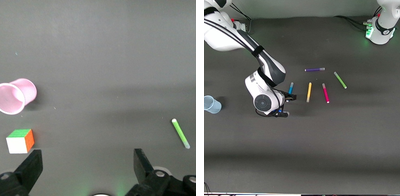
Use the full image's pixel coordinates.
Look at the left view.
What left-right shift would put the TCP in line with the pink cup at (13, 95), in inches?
Left 10.6 in
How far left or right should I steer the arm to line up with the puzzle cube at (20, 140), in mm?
Left 248 mm
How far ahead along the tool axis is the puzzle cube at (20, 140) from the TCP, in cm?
~34.5 cm
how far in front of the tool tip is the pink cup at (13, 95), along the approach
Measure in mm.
~355 mm
